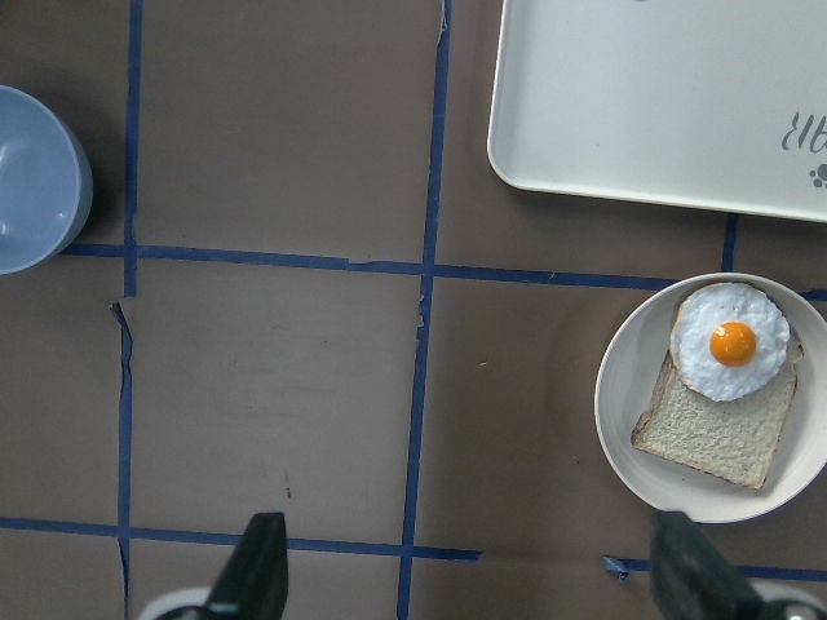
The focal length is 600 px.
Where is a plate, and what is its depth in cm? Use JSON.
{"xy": [667, 485], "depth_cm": 48.6}
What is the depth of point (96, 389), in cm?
49.3
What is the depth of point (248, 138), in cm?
47.3
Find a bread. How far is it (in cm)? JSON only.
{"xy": [725, 439], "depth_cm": 47.3}
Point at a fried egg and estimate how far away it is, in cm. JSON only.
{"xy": [730, 332], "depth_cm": 45.0}
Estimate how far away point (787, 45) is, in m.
0.462
